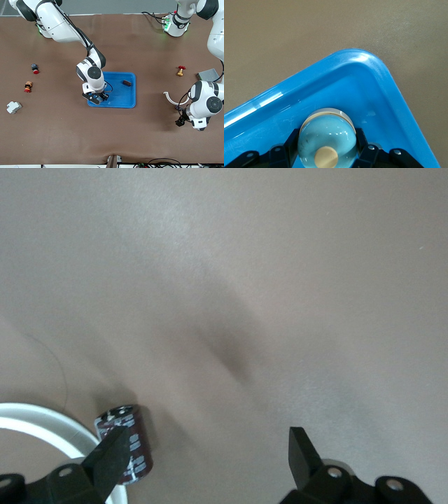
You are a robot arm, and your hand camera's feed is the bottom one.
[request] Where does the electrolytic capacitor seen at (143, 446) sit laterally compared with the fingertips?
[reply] Should be 4.6 centimeters left.
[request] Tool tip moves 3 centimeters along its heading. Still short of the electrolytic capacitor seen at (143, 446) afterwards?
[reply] nope
